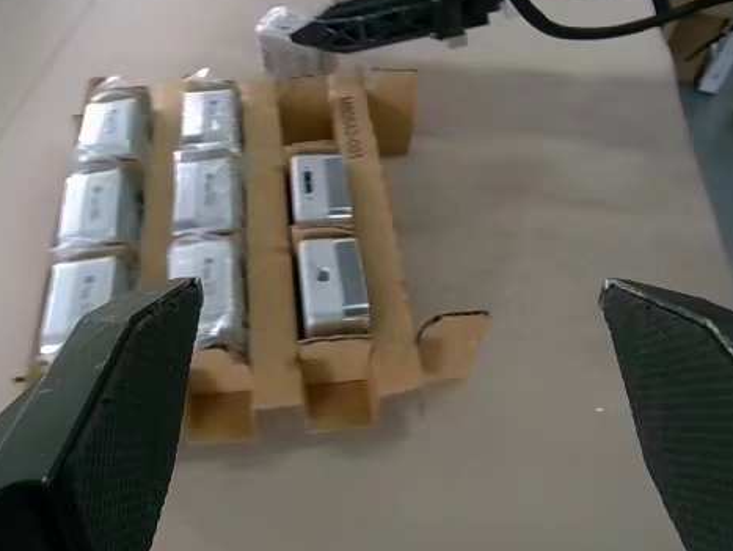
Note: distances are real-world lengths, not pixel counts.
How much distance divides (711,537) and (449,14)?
0.270 m

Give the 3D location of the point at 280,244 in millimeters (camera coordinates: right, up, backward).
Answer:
(-35, 13, -250)

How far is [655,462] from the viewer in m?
0.090

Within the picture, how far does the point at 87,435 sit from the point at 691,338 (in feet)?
0.237

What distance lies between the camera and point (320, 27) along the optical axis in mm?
314

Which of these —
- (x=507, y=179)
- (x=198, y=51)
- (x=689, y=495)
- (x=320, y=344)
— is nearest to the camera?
(x=689, y=495)

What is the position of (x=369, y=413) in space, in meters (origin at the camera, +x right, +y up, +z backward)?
(0.001, -0.052, -0.236)

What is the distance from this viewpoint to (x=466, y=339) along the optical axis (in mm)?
233

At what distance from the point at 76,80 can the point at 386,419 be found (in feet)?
0.906

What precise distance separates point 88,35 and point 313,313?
28.8cm

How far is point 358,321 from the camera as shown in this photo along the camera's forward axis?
0.727 ft

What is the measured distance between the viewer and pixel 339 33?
0.313 m

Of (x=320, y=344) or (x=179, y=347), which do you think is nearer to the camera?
(x=179, y=347)

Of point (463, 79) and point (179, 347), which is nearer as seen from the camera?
point (179, 347)

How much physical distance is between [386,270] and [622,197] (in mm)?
148

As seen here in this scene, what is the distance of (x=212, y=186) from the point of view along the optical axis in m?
0.250

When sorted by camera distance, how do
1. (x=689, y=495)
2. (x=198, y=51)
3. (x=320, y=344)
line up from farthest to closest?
(x=198, y=51), (x=320, y=344), (x=689, y=495)

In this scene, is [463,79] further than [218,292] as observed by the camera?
Yes

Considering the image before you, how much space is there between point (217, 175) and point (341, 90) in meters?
0.085

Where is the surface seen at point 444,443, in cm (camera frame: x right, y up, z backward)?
(3.0, -6.5, -24.1)

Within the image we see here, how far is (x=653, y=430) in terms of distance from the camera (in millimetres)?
90

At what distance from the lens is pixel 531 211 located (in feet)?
1.024

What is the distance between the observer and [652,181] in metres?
0.328
